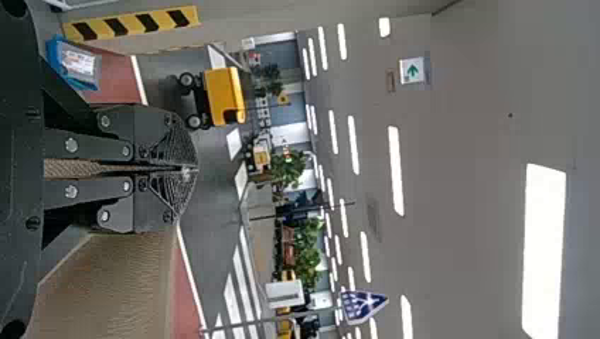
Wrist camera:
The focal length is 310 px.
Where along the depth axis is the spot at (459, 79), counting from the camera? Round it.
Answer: 2.5 metres
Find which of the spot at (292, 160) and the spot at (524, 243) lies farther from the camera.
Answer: the spot at (292, 160)
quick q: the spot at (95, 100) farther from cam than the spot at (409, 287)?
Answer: no
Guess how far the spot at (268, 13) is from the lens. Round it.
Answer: 2.0 metres
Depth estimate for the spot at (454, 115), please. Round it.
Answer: 2.6 metres
